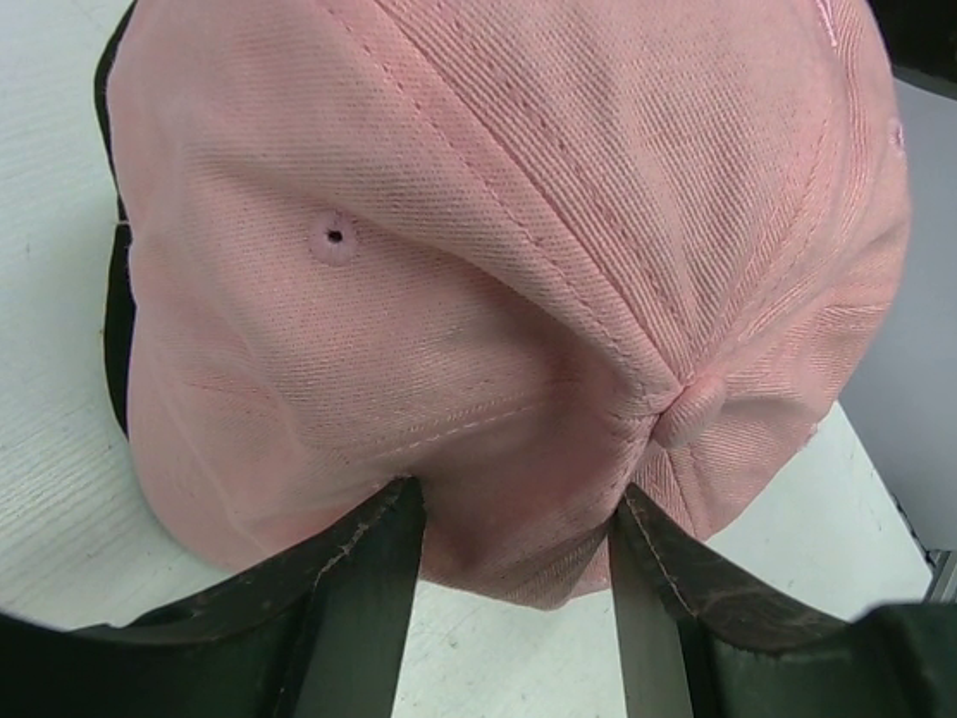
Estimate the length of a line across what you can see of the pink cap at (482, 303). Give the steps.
Actual size: about 16.7 cm
Opposite edges: (138, 303), (889, 303)
Size in the image = 889 - 138 = 751 px
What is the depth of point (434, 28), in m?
0.088
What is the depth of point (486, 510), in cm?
14.7
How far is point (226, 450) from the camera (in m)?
0.162
